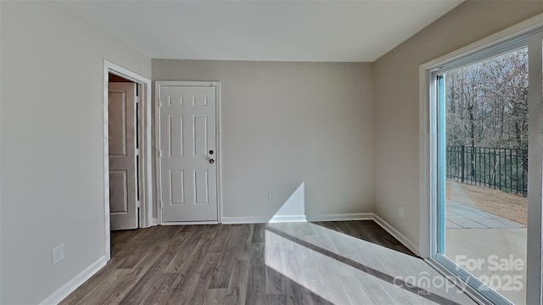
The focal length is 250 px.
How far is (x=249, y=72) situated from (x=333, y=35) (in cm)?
138

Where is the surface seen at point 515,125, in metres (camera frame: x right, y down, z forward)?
(1.72, -0.19, 1.76)

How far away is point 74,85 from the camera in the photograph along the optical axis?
2.16 m

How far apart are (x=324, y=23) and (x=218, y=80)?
5.93 feet

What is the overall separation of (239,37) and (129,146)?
6.98 ft

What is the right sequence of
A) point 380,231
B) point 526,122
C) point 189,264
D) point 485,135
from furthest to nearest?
point 380,231
point 189,264
point 485,135
point 526,122

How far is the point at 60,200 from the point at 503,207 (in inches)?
136

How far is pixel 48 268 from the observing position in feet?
6.24

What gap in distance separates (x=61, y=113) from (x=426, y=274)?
349 cm

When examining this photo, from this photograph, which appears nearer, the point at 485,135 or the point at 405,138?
the point at 485,135

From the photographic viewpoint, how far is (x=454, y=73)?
2.36m

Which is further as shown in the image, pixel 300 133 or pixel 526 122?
pixel 300 133

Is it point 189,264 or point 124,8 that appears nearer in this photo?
point 124,8

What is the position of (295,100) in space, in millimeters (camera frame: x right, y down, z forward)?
(365, -787, 3768)

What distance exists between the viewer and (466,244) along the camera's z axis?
88.8 inches

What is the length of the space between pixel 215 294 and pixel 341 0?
2.64 metres

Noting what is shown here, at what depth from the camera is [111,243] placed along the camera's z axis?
3084 mm

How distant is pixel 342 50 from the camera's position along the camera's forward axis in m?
3.26

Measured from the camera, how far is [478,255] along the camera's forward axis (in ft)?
7.00

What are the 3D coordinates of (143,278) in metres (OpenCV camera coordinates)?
(-1.18, 1.17, 2.31)

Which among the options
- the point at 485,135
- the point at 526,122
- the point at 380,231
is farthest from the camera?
the point at 380,231

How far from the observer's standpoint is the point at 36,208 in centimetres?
180

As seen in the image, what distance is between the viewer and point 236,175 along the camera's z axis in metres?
3.75
